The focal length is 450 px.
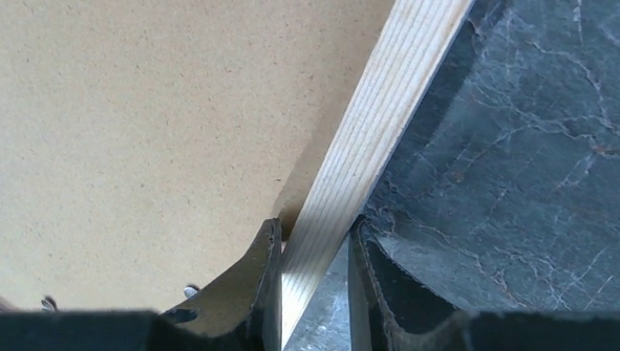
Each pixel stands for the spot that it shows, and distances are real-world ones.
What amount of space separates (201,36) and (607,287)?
0.461ft

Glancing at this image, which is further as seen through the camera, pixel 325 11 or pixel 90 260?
pixel 90 260

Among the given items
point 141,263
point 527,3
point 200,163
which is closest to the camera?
point 527,3

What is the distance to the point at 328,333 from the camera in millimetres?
180

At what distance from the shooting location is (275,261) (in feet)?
0.369

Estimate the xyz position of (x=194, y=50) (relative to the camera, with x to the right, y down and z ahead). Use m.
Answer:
(-0.035, -0.038, 0.139)

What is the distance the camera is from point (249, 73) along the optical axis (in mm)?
136

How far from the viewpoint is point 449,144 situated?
130 millimetres

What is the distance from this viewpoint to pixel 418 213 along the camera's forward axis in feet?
0.469

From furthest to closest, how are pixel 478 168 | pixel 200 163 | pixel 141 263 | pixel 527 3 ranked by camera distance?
pixel 141 263 > pixel 200 163 > pixel 478 168 > pixel 527 3

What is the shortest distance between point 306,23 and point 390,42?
0.024 metres

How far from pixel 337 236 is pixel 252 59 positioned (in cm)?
5.9

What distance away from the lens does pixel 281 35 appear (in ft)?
0.414

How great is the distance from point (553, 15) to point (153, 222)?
149mm

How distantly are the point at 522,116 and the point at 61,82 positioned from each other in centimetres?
15.3

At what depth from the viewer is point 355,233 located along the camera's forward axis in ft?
0.430

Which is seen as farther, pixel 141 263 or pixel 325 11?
pixel 141 263

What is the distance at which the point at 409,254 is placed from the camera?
0.150 meters

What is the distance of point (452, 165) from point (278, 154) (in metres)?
0.053

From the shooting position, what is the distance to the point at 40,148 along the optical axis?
0.598 feet

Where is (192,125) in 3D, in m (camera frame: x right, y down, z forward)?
(-0.038, -0.017, 0.151)

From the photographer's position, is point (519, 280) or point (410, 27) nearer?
point (410, 27)

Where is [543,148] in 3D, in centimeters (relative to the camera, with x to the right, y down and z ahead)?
(6.3, -0.7, 12.0)
